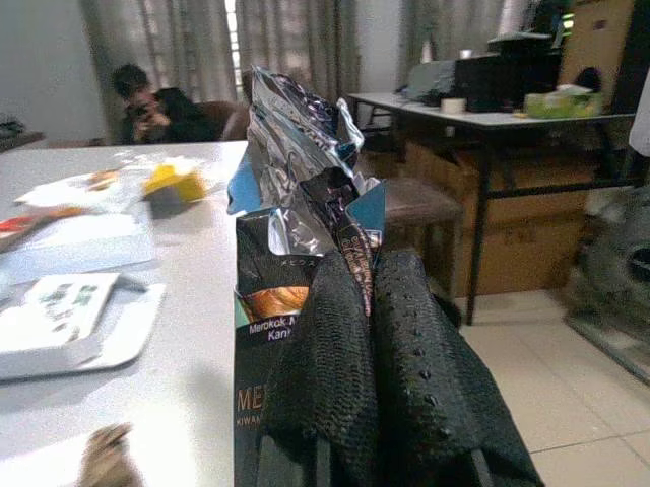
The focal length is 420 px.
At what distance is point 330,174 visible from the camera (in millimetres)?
124

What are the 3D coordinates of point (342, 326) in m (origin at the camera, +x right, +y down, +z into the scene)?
(0.002, 0.013, 0.066)

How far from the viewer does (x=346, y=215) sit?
11.6cm

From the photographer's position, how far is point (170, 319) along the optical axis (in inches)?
13.24

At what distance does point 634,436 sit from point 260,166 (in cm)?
145.4

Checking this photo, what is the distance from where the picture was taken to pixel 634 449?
1.121 m

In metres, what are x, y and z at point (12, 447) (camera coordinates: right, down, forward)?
(-0.174, 0.110, 0.222)

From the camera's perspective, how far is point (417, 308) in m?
0.068

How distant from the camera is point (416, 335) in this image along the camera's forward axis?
0.206ft

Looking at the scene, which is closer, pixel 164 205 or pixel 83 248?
pixel 83 248

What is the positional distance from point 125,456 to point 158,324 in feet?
0.429

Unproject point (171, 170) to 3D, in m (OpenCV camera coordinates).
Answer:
(-0.217, -0.099, 0.551)

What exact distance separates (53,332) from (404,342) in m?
0.311

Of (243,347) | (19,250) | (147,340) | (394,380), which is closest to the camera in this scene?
(394,380)

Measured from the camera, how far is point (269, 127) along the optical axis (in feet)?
0.469

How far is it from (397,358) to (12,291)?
0.456 meters

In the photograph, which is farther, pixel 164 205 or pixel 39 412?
pixel 164 205

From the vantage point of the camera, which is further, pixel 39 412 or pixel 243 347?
pixel 39 412

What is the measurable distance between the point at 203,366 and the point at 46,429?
0.305ft

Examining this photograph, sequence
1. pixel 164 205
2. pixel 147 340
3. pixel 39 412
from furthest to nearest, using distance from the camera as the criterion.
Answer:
pixel 164 205
pixel 147 340
pixel 39 412

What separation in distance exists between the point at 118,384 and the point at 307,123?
228 millimetres

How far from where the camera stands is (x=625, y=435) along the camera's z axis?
1159mm

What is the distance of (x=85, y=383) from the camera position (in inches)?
10.55
